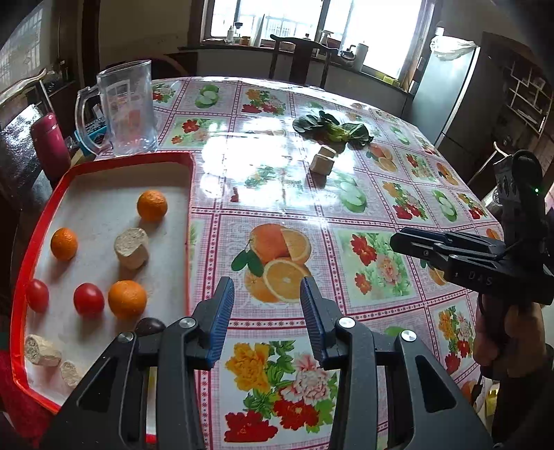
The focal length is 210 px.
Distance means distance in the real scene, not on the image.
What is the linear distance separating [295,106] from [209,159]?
0.26m

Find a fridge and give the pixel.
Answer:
(447, 97)

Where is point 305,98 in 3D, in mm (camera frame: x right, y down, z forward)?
(95, -313, 446)

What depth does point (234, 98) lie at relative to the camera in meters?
0.40

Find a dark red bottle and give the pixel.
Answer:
(50,145)

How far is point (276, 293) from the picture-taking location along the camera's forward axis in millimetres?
188

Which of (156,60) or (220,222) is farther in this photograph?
(156,60)

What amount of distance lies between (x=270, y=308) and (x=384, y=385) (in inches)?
5.46

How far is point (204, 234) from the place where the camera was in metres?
0.21

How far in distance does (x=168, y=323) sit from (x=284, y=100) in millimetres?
478

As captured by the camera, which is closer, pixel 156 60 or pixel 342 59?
pixel 156 60

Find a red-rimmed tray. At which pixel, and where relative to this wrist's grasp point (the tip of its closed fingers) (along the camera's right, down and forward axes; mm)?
(109, 202), offset (-197, -66, 85)

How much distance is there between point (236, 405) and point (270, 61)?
1.66 m

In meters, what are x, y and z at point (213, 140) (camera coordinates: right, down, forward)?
(-0.089, -0.145, 0.329)

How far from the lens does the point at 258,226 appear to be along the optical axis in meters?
0.23

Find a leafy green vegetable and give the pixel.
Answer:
[334, 130]

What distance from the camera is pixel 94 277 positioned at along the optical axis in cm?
15.7

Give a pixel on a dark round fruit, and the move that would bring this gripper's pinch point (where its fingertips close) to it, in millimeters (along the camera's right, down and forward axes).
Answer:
[150, 326], offset (-86, 39, -2)

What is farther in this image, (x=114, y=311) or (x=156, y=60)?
(x=156, y=60)

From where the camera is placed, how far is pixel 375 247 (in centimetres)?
24.1

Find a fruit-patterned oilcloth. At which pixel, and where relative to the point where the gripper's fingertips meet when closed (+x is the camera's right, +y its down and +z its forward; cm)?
(381, 215), offset (16.9, -5.2, 15.1)

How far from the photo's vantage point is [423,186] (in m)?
0.36

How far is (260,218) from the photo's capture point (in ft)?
0.79
